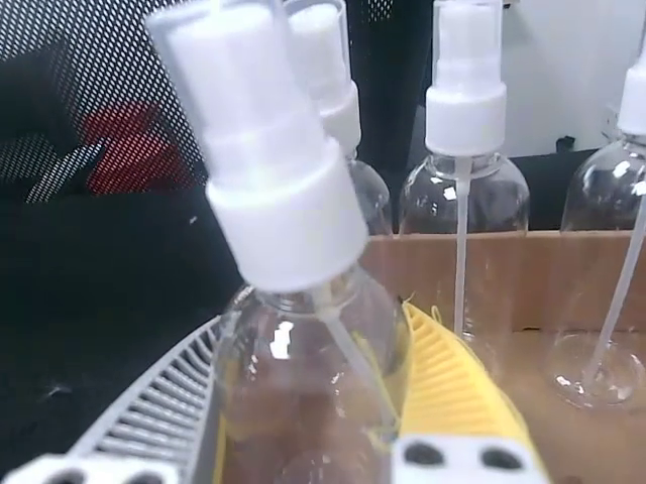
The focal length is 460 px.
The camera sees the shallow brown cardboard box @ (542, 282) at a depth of 19.6 cm.
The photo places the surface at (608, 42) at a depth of 135.1 cm.
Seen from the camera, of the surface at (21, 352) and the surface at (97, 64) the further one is the surface at (97, 64).
